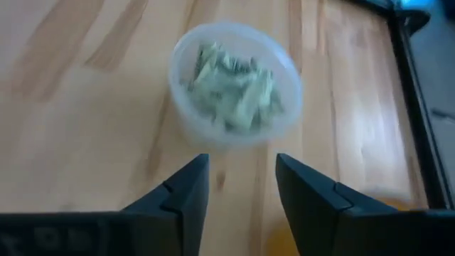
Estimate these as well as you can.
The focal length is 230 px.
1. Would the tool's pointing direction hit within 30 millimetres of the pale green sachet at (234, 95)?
Yes
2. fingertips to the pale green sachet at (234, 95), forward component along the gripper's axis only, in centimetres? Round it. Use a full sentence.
Measured along the approach axis, the fingertips are short of the pale green sachet at (234, 95) by 7 centimetres.
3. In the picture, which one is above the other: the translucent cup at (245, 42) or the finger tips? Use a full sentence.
The translucent cup at (245, 42) appears above the finger tips in the picture.
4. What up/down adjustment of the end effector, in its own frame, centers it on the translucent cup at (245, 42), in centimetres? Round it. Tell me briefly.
The gripper should go 5 centimetres up.
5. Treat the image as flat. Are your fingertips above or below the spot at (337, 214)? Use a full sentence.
The fingertips appear above the spot at (337, 214) in the image.
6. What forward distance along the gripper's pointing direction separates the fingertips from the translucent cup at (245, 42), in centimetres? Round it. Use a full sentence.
For the fingertips to be even with the translucent cup at (245, 42), the arm must advance 12 centimetres.
